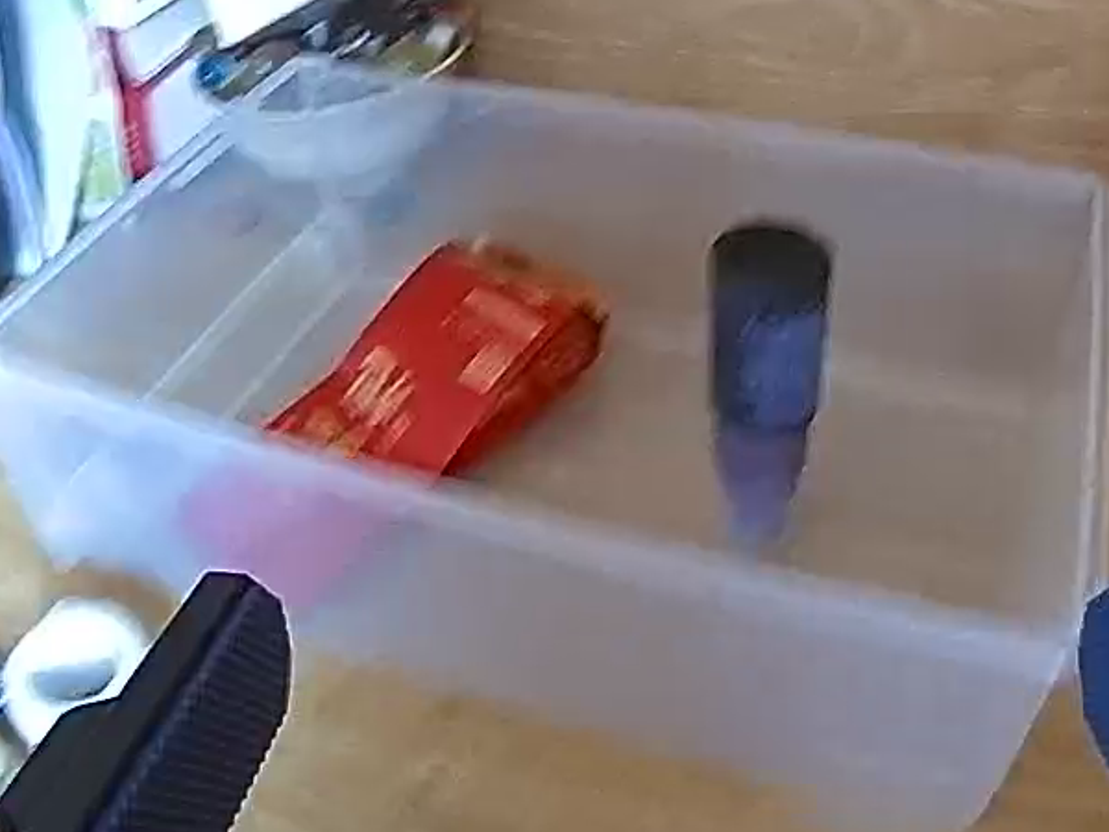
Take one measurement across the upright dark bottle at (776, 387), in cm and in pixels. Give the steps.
Physical span ~ 2.5 cm
Opposite edges: (710, 387), (823, 387)
Span in pixels = 823 - 710 = 113 px
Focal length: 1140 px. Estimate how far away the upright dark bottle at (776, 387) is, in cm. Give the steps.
Distance = focal length * physical span / span in pixels = 1140 * 2.5 / 113 = 25.2 cm
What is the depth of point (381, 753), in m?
0.244
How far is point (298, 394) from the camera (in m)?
0.343
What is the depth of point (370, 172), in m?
0.376
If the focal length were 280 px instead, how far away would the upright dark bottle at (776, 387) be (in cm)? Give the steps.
Distance = focal length * physical span / span in pixels = 280 * 2.5 / 113 = 6.2 cm
